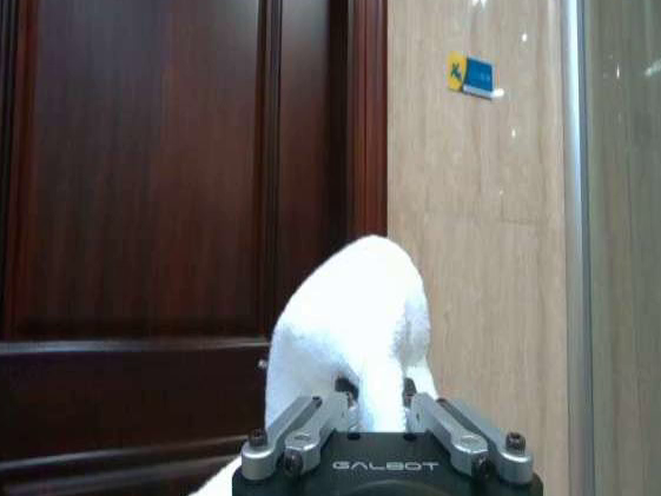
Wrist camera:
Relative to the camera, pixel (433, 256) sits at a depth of 78.2 cm.
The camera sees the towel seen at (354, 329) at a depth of 20.7 cm.
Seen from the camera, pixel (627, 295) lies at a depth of 79.7 cm.
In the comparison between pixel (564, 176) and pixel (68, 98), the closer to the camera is pixel (68, 98).
